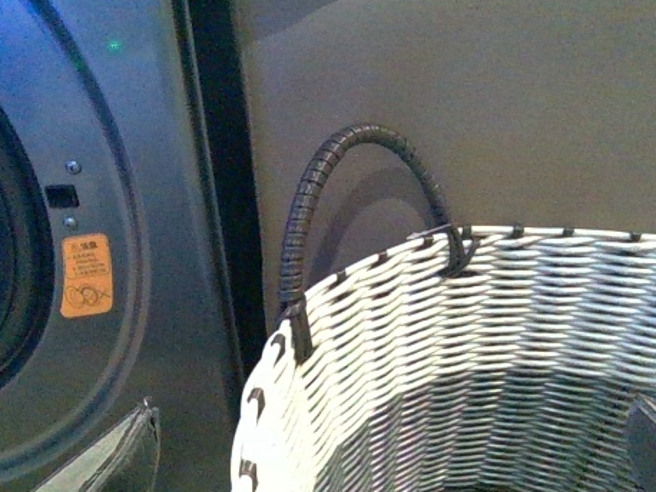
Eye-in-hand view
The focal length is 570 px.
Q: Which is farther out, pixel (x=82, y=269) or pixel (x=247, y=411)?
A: pixel (x=82, y=269)
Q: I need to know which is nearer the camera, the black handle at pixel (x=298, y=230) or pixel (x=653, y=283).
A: black handle at pixel (x=298, y=230)
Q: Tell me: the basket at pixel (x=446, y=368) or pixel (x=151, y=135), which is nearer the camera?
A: pixel (x=151, y=135)
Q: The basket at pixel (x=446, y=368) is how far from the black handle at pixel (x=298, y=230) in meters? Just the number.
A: 0.199
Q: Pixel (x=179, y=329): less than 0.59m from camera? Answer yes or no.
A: yes
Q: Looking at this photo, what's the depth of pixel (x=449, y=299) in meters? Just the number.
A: 0.389
